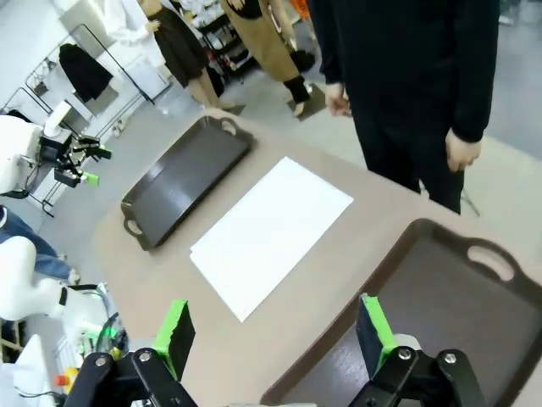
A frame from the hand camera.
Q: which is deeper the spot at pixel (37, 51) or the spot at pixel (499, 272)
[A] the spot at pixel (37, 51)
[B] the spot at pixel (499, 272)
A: A
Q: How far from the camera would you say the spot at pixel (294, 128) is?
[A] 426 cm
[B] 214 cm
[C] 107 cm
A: B
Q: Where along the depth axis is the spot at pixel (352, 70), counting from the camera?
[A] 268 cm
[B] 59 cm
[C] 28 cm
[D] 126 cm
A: B
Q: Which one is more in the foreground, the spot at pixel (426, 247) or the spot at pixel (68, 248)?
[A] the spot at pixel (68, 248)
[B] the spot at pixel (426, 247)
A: B
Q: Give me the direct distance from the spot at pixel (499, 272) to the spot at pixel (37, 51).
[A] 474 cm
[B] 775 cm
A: A
